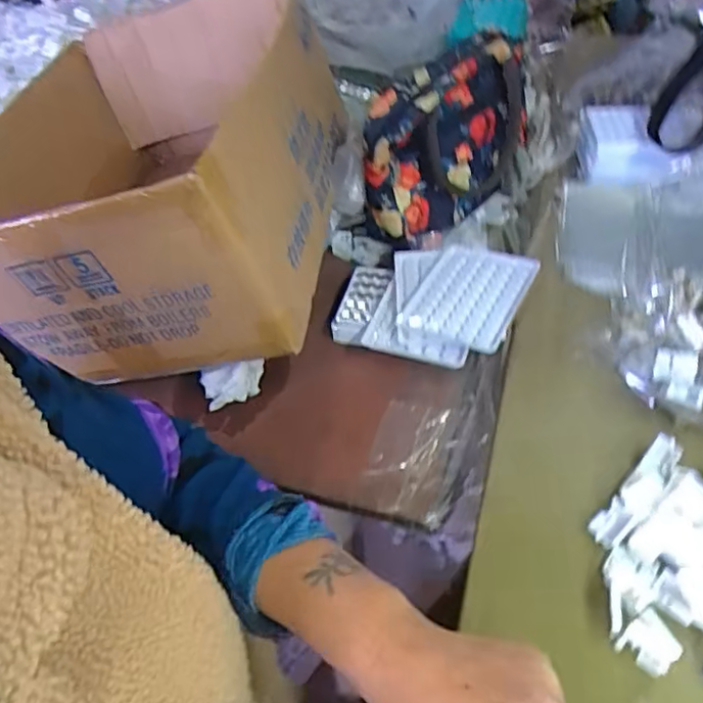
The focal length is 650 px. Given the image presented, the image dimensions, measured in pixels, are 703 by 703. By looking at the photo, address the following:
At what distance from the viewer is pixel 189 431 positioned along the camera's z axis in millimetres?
433

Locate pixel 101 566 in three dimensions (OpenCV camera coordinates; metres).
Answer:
(-0.103, 0.088, 0.269)

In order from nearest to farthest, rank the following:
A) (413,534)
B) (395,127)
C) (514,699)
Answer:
(514,699)
(413,534)
(395,127)

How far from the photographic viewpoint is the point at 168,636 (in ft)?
0.967

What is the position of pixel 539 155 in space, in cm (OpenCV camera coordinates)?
(21.1, -22.0, 73.6)

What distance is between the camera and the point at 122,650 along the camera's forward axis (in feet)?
0.914

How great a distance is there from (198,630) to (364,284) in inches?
15.92

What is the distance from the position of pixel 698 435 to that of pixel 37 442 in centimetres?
43.4

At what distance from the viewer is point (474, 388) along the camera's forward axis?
1.839ft

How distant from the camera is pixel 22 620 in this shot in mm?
195

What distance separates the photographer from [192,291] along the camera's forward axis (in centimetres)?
47.5

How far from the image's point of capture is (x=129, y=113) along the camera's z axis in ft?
2.607

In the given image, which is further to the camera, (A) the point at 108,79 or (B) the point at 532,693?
(A) the point at 108,79

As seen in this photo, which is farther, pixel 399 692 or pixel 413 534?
pixel 413 534

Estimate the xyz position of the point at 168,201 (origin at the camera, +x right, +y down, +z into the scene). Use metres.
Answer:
(-0.118, -0.096, 0.421)

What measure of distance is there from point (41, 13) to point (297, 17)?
0.565m

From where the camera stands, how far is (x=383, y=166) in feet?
1.989

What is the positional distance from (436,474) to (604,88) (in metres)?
0.584

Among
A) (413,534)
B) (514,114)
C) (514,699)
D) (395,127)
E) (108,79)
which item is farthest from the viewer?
(108,79)

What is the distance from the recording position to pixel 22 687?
0.206 metres

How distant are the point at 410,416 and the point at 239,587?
232 mm

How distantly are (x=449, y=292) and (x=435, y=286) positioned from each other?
0.72 inches
